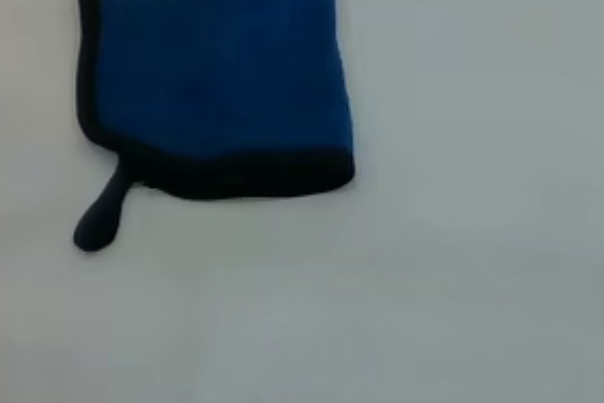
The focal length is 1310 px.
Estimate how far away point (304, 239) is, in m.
0.54
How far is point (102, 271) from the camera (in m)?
0.53
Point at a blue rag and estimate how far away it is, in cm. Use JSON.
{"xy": [211, 74], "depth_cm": 56.8}
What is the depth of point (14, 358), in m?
0.51
